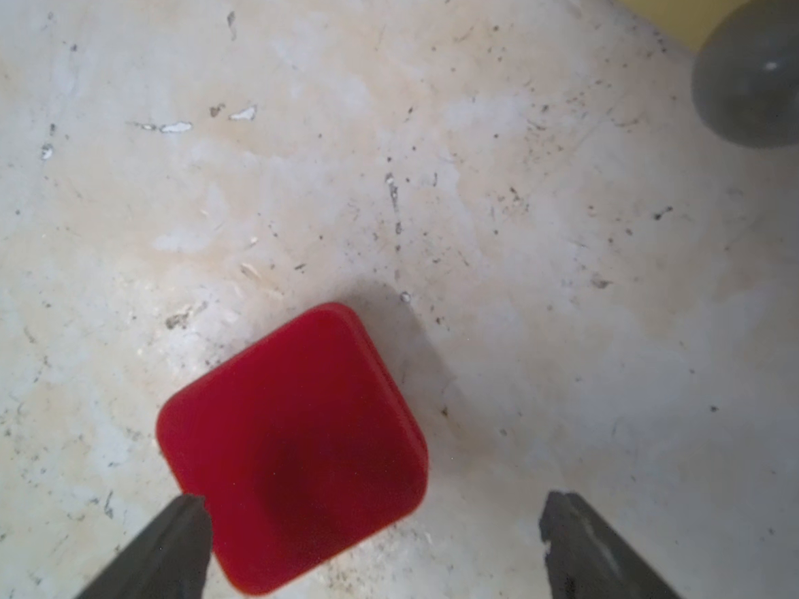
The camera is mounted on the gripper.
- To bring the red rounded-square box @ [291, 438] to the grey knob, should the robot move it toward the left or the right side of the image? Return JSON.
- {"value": "right"}
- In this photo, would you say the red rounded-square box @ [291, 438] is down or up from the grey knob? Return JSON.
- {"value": "down"}
